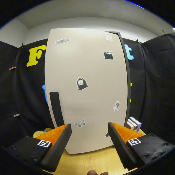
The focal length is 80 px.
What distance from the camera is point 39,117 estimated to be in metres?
0.687

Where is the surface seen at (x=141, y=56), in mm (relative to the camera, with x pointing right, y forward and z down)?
(746, 838, -514)

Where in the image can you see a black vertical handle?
(56, 108)

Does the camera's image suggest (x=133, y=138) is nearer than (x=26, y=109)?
Yes

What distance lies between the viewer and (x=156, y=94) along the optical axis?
0.706 metres

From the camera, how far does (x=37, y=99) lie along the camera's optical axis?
2.289ft

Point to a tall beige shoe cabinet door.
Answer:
(87, 89)

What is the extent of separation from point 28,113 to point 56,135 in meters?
0.836

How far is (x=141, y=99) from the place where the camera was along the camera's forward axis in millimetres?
853

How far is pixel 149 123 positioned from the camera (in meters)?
0.716

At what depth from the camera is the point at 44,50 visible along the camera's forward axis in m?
0.707

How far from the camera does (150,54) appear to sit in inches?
28.59

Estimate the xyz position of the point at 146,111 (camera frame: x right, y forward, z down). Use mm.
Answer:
(796, 810, 369)

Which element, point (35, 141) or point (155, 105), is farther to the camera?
point (155, 105)

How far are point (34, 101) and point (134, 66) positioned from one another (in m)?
1.232

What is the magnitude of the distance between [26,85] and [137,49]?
1481 mm

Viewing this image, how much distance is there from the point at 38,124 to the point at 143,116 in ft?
4.427

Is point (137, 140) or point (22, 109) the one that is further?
point (22, 109)

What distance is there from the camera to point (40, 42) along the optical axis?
0.696 m
